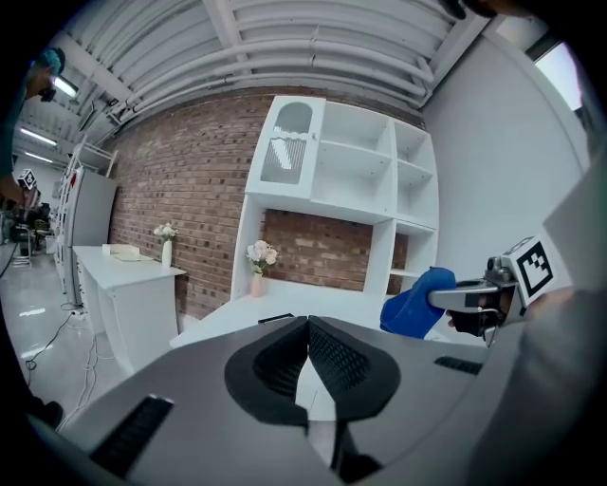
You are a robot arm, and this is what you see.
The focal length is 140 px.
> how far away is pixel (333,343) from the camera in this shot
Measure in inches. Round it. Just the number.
3
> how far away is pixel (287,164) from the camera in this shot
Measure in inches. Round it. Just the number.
24
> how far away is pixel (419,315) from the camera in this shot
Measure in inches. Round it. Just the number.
7
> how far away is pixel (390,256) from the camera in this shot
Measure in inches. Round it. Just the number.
24
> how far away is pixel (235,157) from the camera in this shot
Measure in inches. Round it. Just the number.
37
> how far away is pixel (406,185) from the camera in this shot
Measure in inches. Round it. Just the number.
32
